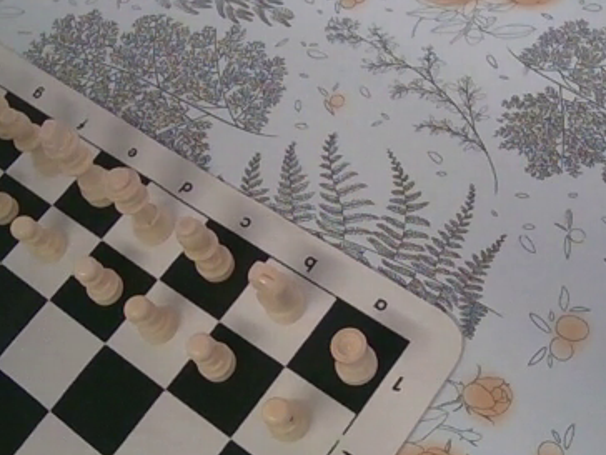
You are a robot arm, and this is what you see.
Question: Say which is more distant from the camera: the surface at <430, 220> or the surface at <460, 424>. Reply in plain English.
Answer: The surface at <430, 220>, it's more distant.

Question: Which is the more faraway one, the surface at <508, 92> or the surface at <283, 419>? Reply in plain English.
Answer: The surface at <508, 92> is the more distant one.

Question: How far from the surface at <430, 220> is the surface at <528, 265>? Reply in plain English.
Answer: ~0.047m

